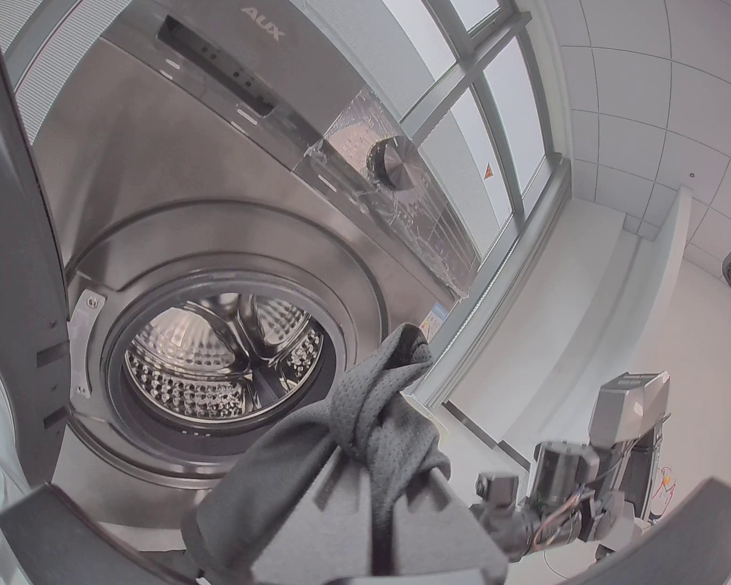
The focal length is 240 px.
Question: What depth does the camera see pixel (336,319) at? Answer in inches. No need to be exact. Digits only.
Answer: 12

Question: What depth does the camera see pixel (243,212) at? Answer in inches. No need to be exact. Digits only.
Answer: 8

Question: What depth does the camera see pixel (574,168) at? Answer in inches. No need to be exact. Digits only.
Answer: 73

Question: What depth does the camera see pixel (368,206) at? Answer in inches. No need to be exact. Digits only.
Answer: 10

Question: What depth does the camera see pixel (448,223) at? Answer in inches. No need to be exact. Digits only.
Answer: 13

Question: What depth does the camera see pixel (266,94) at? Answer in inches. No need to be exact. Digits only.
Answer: 6

